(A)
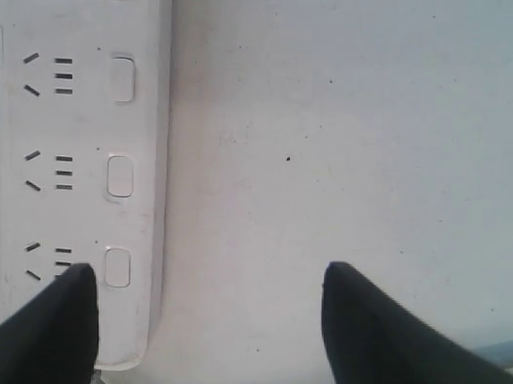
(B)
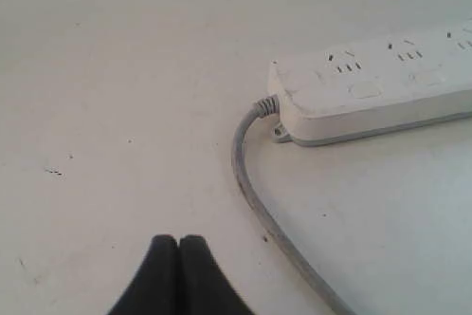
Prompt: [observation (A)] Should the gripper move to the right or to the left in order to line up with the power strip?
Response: left

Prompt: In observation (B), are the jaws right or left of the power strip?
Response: left

